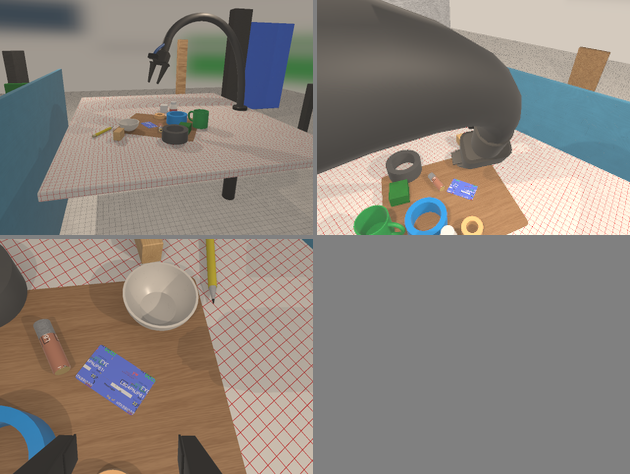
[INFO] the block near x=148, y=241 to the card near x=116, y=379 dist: 19.3cm
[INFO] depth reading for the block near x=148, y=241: 34.9cm
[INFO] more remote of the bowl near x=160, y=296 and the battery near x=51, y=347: the bowl
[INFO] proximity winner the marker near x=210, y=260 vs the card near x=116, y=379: the card
